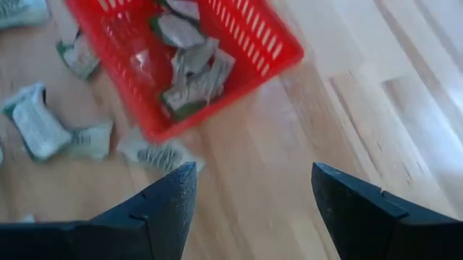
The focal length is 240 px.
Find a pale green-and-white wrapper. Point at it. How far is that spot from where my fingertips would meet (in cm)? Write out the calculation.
Where the fingertips would meet: pixel (258, 171), depth ≈ 10.9 cm
Pale green-and-white wrapper: pixel (45, 136), depth ≈ 16.3 cm
Forward = object depth - fingertip depth = 16.3 - 10.9 = 5.4 cm
Right of the fingertips ≈ -14.4 cm
Down from the fingertips ≈ -1.4 cm
Distance = sqrt(forward^2 + right^2 + down^2) = sqrt(5.4^2 + (-14.4)^2 + (-1.4)^2) = 15.4 cm
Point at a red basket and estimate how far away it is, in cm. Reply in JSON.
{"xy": [241, 22], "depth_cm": 17.9}
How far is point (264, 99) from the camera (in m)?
0.204
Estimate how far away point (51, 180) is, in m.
0.170
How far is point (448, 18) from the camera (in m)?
0.247
